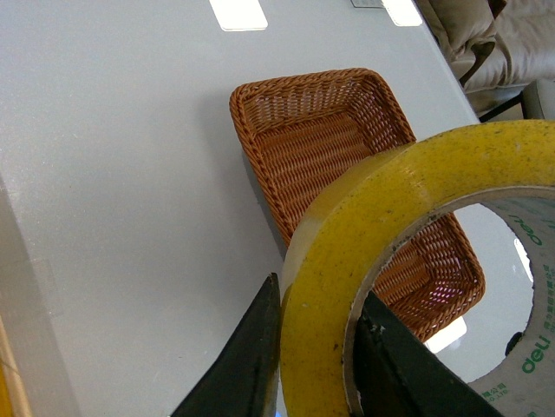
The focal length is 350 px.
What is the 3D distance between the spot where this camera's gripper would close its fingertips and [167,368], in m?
0.281

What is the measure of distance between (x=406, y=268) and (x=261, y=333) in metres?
0.415

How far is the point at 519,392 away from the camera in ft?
0.376

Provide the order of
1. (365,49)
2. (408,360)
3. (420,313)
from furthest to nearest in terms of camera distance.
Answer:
(365,49), (420,313), (408,360)

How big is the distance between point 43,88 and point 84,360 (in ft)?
0.948

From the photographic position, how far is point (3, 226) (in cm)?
31.5

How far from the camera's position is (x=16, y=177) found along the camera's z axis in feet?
1.094

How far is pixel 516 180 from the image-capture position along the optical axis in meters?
0.075

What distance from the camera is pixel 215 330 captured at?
353 mm

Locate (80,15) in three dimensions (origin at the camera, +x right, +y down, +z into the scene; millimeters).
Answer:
(-243, -243, 422)

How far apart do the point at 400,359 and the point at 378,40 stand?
0.678 metres

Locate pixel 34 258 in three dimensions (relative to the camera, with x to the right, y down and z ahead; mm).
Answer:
(-224, 42, 315)

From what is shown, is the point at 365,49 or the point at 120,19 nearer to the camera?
the point at 120,19

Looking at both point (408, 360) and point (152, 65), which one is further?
point (152, 65)

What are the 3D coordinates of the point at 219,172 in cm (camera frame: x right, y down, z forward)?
(-6.9, -4.8, 41.6)

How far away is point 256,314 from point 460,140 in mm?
60

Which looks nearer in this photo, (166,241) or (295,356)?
(295,356)

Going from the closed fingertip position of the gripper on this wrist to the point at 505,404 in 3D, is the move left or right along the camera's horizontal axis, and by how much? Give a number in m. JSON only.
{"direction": "right", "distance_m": 0.068}

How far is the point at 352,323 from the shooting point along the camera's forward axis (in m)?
0.076

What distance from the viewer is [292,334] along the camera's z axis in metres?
0.077

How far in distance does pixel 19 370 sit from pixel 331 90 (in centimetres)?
43.0

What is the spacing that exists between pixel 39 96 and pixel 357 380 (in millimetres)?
429

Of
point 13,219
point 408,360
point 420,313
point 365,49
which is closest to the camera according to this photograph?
point 408,360

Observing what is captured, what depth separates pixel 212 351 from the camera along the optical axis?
34.5 centimetres

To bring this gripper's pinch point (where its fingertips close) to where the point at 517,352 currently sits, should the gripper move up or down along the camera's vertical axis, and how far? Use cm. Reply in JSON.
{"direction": "down", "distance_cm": 2.9}

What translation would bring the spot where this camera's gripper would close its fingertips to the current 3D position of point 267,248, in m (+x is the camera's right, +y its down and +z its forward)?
(-0.020, 0.020, 0.300)

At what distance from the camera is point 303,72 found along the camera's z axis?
0.523 m
